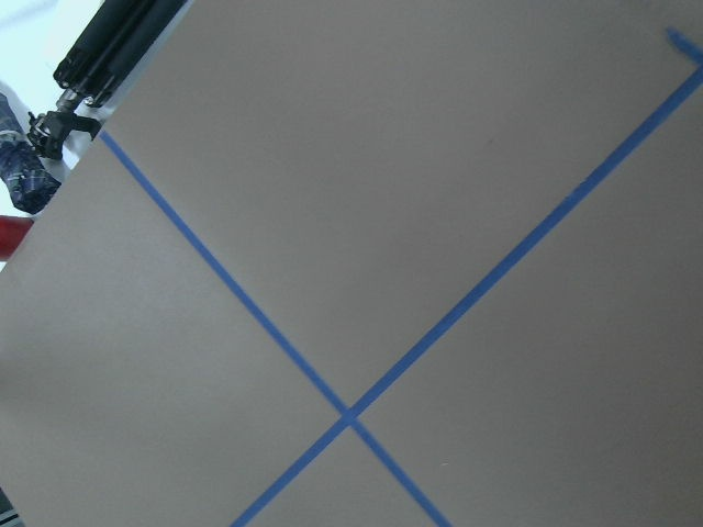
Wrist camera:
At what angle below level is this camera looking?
71 deg
